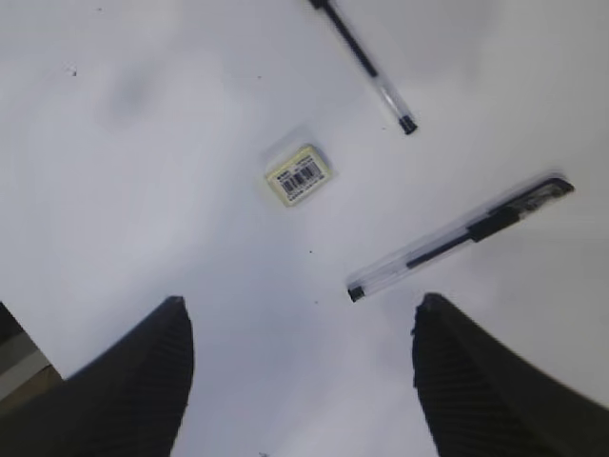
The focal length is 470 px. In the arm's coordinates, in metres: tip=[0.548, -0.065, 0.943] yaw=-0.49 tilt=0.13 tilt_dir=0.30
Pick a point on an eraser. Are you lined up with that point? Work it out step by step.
Eraser: at (300, 174)
Spot straight below the gripper: (272, 173)
Gap right in the image ≈ 0.015 m
Gap up in the image ≈ -0.001 m
Image right, in the arm's axes = (cos(yaw), sin(yaw)) = (cos(-0.49), sin(-0.49)) = (0.882, -0.471)
Image up, in the arm's axes = (-sin(yaw), cos(yaw)) = (0.471, 0.882)
Move = gap right × image right + gap up × image up = 0.015 × (0.882, -0.471) + (-0.001) × (0.471, 0.882) = (0.013, -0.008) m
Target = tip + move = (0.548, -0.065) + (0.013, -0.008) = (0.561, -0.073) m
Distance to move = √(0.013² + (-0.008)²) = 0.015 m
Lined up (within 0.02 m)? 0.015 < 0.02, so yes
